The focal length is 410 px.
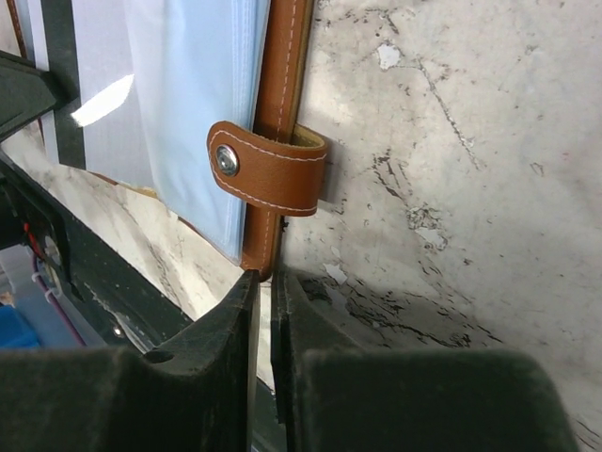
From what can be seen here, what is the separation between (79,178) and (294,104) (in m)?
0.209

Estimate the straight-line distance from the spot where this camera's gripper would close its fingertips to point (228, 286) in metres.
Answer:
0.042

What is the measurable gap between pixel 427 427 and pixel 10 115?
0.616 ft

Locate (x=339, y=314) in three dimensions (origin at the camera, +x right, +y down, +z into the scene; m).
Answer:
(0.013, 0.031, 0.140)

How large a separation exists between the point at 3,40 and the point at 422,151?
12.30 inches

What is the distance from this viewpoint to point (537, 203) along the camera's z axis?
86mm

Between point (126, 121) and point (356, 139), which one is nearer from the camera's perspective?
point (356, 139)

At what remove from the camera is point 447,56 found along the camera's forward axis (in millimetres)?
88

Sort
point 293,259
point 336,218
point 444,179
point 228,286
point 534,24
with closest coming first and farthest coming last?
point 534,24, point 444,179, point 336,218, point 293,259, point 228,286

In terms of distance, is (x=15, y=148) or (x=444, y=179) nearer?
(x=444, y=179)

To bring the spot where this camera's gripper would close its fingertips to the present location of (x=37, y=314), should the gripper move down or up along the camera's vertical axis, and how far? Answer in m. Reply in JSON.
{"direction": "down", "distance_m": 0.114}

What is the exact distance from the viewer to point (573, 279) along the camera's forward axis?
0.087 m

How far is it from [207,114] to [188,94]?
11mm

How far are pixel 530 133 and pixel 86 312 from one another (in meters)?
0.394

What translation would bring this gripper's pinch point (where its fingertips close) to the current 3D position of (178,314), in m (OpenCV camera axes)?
(-0.060, 0.032, 0.087)

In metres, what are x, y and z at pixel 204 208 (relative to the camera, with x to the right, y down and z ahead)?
(-0.036, -0.006, 0.150)

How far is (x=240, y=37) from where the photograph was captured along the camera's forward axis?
111 millimetres

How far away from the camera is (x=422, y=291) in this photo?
114mm

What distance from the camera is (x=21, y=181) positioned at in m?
0.371

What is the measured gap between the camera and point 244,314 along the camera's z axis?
0.347ft

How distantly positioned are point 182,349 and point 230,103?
0.075 m

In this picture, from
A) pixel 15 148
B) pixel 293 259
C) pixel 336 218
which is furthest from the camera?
pixel 15 148

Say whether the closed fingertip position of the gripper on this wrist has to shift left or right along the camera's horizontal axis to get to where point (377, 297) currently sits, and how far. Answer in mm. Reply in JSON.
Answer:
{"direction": "right", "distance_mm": 35}

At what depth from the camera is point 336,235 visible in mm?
128

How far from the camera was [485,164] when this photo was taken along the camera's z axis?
3.56 inches

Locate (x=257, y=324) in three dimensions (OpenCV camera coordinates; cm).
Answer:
(-1.7, 3.8, 15.8)

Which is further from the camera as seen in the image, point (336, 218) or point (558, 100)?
point (336, 218)
